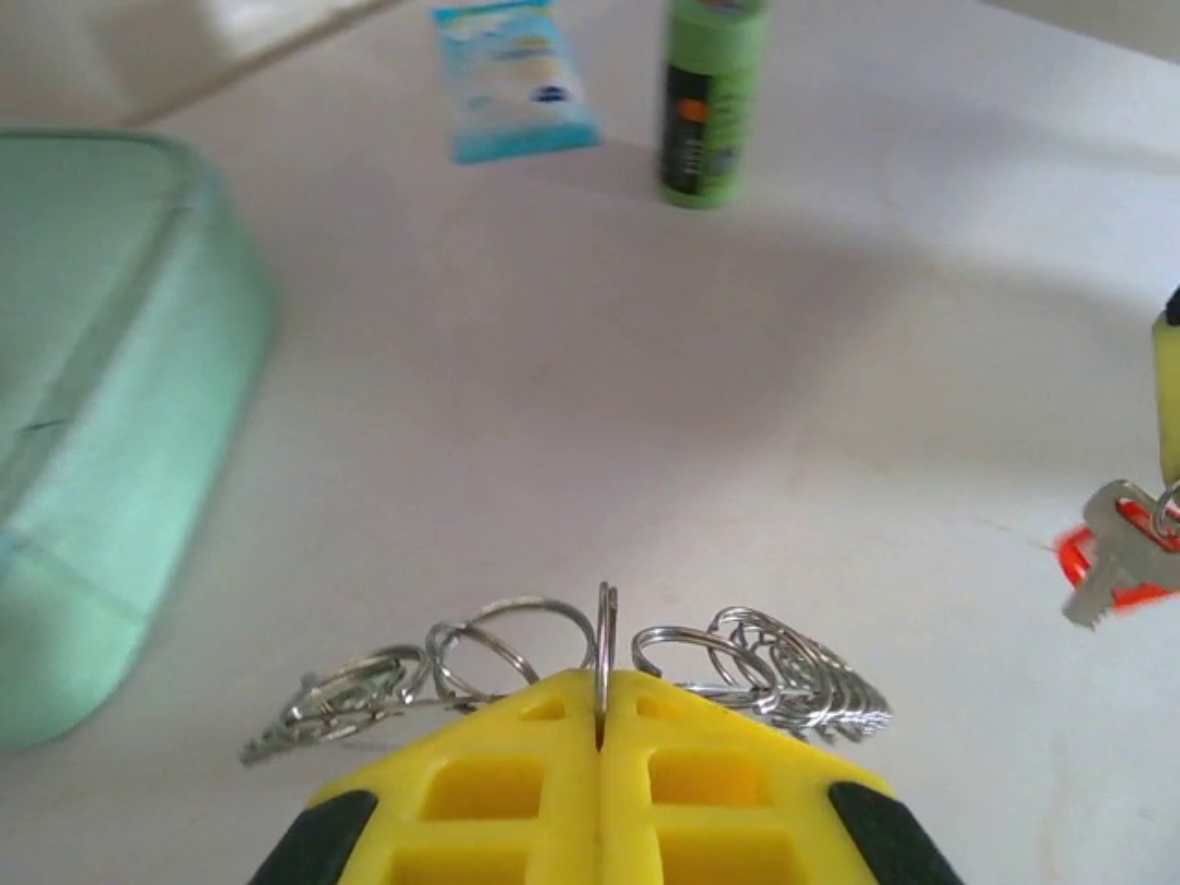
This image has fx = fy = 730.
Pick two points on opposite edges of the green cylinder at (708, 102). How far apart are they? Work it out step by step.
Real span ≈ 4.7 cm
Edge pixels: (664, 100), (752, 105)
Span in the image = sqrt((752 - 664)^2 + (105 - 100)^2) = 88 px
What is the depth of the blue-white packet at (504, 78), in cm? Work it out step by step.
Real span ≈ 8.6 cm
Edge pixels: (450, 86), (574, 68)
Span in the image = sqrt((574 - 450)^2 + (86 - 68)^2) = 125 px
Depth = focal length * real span / span in the image = 730 * 8.6 / 125 = 50.2 cm
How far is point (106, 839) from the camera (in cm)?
24.7
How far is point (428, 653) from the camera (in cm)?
27.6
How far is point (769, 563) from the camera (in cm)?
30.1
